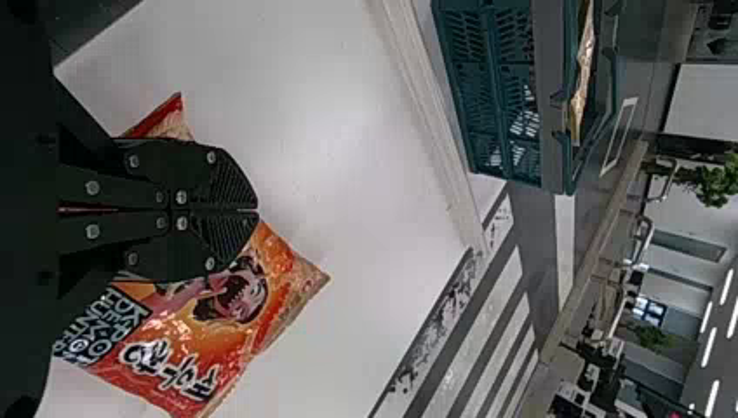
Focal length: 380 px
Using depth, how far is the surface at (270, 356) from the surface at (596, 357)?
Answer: roughly 873.4 cm
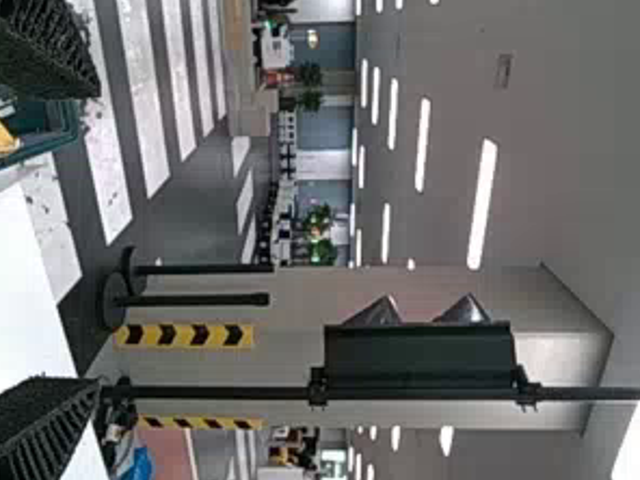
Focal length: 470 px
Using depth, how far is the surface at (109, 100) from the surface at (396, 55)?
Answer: roughly 677.9 cm
